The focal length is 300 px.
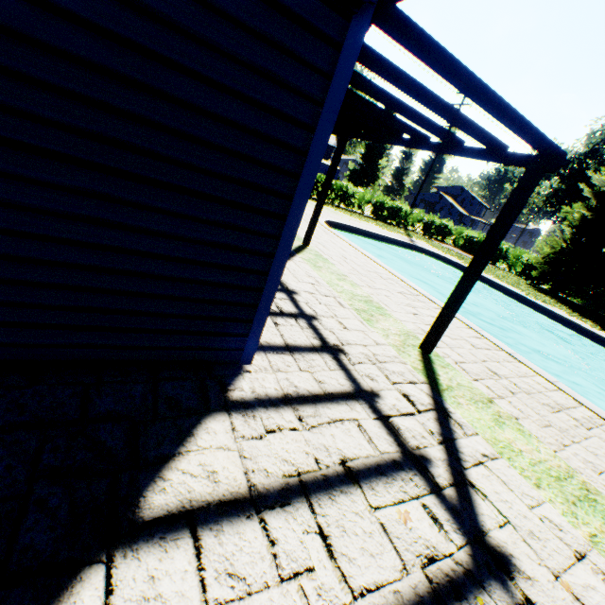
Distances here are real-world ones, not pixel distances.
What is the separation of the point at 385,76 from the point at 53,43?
9.82ft

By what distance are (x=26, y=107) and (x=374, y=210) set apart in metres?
25.9

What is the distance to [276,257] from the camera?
2592 millimetres

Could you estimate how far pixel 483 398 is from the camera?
4215 mm

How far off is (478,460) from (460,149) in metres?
4.38

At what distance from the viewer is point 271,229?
246 cm

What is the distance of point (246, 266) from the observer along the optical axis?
8.31 feet

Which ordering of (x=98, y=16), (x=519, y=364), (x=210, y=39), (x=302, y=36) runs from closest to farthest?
(x=98, y=16) < (x=210, y=39) < (x=302, y=36) < (x=519, y=364)

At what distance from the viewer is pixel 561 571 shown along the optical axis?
2.24m

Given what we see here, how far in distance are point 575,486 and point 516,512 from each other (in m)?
1.22

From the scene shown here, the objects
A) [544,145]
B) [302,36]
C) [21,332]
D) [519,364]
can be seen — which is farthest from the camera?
[519,364]

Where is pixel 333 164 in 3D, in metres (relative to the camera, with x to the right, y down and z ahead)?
(0.78, -3.51, 7.66)

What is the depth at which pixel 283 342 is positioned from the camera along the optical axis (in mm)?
3695

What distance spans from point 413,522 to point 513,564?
0.76m

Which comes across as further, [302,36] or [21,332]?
[21,332]

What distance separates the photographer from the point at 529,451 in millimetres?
3475

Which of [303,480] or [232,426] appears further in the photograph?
[232,426]

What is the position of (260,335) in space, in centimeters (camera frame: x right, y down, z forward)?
(-41, 32, 296)

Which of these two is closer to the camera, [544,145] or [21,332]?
[21,332]

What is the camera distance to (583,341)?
508 inches

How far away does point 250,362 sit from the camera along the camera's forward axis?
121 inches

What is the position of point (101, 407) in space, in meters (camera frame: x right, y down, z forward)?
(-1.42, 0.74, 2.14)

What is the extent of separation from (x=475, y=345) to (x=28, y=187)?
22.2 ft
